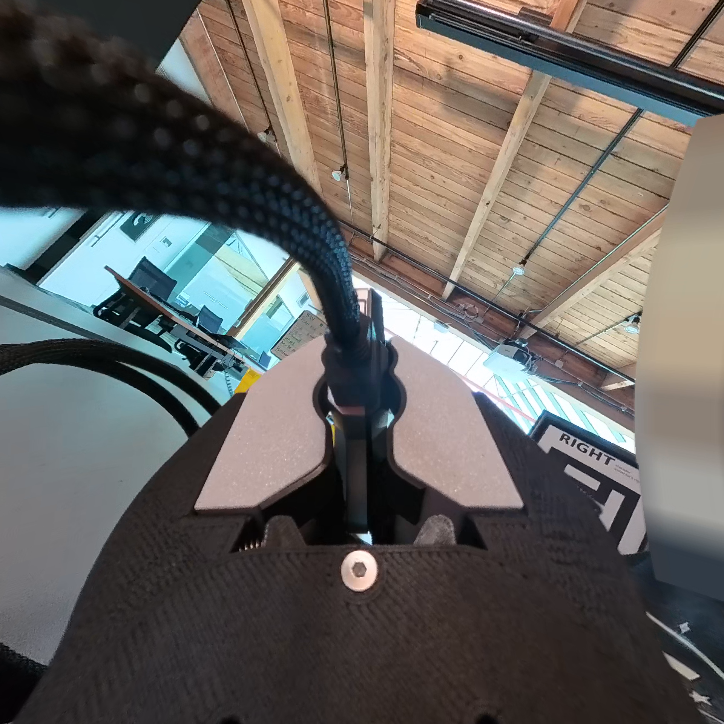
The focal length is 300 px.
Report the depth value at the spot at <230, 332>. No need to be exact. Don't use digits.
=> four hundred eighty-one centimetres
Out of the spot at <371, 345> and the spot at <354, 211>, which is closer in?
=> the spot at <371, 345>
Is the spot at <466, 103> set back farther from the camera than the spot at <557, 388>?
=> no
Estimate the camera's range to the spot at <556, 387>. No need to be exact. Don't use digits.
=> four hundred twenty-three centimetres
